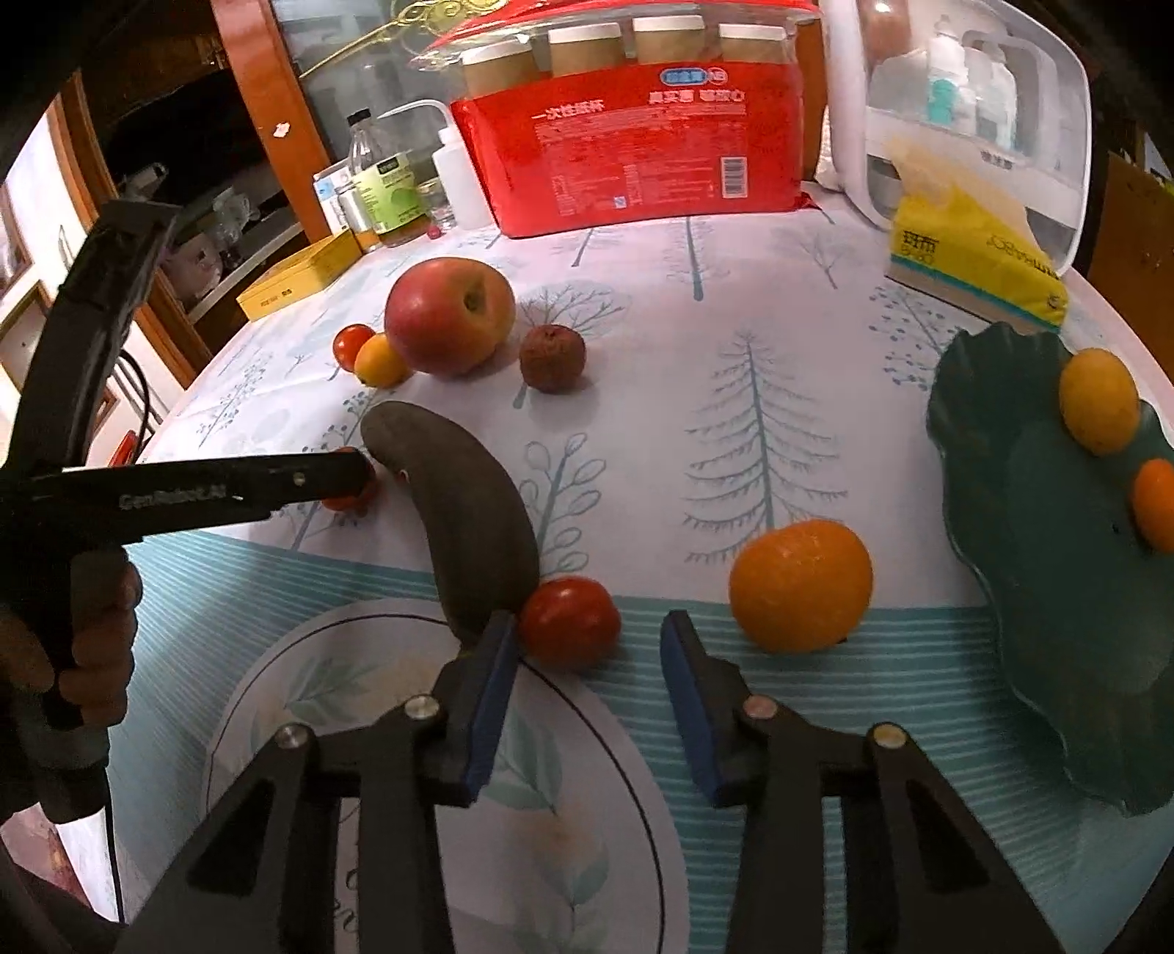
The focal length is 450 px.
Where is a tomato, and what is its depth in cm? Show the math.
Location: (569, 624)
Edge pixels: (569, 577), (569, 669)
Span in pixels = 669 - 577 = 92 px
Real span ≈ 2.6 cm
Depth = focal length * real span / span in pixels = 450 * 2.6 / 92 = 12.7 cm
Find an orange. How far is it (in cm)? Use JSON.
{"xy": [800, 584], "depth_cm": 9.7}
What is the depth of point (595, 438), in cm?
18.6
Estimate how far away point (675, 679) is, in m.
0.10
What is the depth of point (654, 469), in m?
0.17
